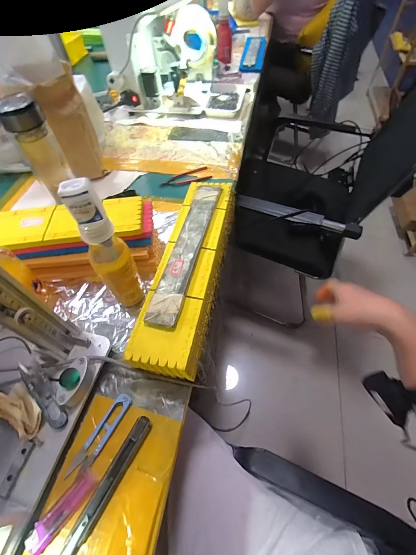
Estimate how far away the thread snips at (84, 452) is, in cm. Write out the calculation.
Edge pixels: (126, 394), (65, 479)
Real size ≈ 12.5 cm
Size in the image = √((126 - 65)² + (479 - 394)²) = 105 px
Focal length ≈ 270 px
Distance = focal length · real size / size in the image = 270 · 12.5 / 105 = 32.1 cm
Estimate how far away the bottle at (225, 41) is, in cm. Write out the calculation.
Edge pixels: (225, 19), (223, 64)
Real size ≈ 17.0 cm
Size in the image = √((225 - 223)² + (64 - 19)²) = 45 px
Distance = focal length · real size / size in the image = 270 · 17.0 / 45 = 102.0 cm
